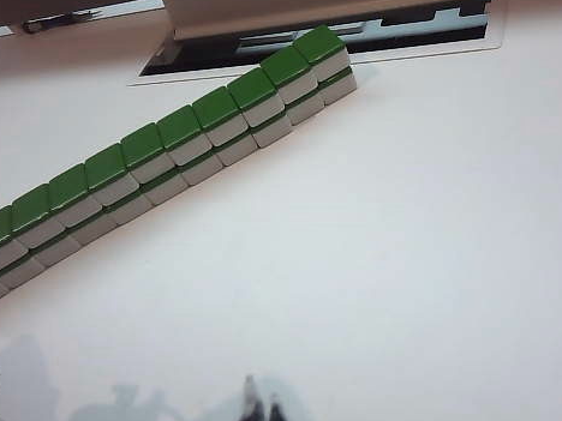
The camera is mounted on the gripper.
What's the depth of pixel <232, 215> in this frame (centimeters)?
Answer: about 41.8 cm
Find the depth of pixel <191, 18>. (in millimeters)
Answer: about 639 mm
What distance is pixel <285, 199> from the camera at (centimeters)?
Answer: about 40.8 cm
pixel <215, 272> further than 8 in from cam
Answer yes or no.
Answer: yes
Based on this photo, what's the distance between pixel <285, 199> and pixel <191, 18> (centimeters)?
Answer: about 33.5 cm
